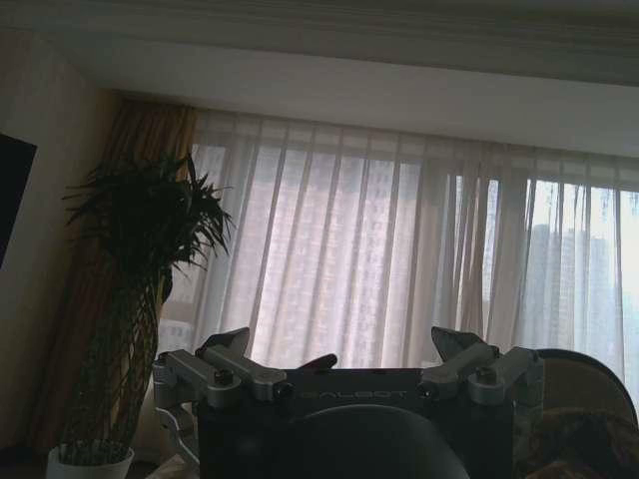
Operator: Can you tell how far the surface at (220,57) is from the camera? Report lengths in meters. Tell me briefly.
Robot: The depth is 1.91 m.
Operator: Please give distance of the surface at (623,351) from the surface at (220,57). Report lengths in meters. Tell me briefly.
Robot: Somewhere around 2.77 m.
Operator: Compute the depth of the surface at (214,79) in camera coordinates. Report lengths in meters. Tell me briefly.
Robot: It's roughly 2.14 m from the lens.
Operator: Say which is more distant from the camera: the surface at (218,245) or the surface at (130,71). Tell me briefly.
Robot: Farther: the surface at (218,245)
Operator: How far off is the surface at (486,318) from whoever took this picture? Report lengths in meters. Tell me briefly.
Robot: 2.38 m or so.
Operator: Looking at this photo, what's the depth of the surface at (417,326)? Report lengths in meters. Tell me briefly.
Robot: Somewhere near 2.38 m.
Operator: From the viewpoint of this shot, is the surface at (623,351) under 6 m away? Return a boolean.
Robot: True
